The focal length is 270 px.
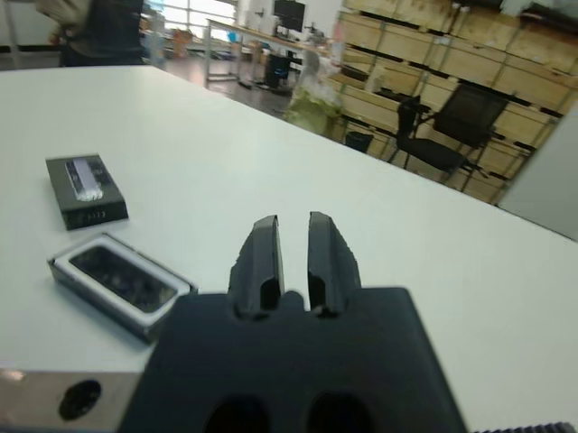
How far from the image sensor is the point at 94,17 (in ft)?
5.107

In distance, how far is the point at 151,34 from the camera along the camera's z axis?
9.583 ft

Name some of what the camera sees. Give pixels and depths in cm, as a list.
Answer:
- lid (85, 189): 26.9 cm
- box (64, 266): 20.0 cm
- person (98, 27): 160.5 cm
- chair (452, 125): 205.2 cm

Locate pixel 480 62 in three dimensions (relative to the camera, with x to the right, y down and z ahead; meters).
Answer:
(1.382, -1.287, 2.010)

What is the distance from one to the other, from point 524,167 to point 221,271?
2698 mm

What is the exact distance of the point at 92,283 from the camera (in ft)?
0.641

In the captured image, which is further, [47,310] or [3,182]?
[3,182]

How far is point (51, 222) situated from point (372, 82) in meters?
2.718

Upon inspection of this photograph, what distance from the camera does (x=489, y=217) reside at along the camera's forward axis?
51.6cm

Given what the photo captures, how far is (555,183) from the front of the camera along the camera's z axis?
1959 mm

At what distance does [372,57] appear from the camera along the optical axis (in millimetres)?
2397

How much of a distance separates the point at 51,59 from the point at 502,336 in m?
4.006

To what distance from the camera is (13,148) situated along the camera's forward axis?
337 mm

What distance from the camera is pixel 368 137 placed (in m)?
2.467

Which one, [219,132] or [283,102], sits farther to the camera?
[283,102]

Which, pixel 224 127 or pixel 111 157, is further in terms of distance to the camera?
pixel 224 127

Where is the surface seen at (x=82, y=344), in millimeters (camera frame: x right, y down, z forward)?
(-147, 77, 181)

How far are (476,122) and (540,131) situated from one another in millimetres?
536
